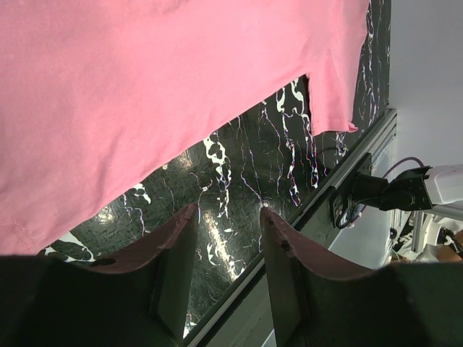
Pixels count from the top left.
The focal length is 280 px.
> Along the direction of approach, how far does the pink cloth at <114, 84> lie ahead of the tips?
0.106 m
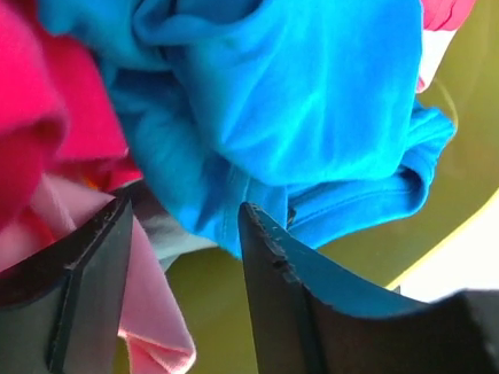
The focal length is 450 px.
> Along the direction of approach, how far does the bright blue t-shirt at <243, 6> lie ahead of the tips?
0.017 m
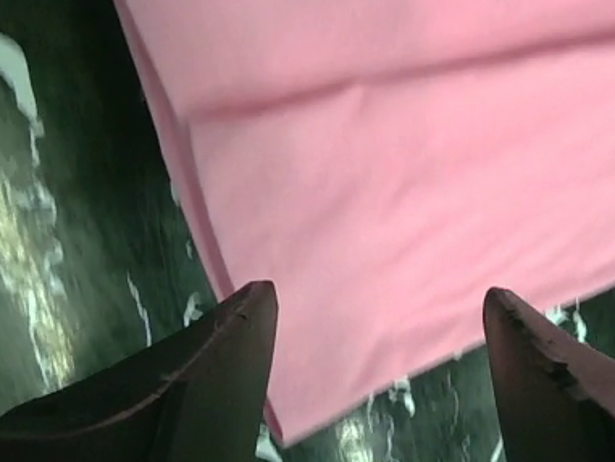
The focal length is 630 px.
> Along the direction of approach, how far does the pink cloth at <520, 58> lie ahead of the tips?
0.132 m
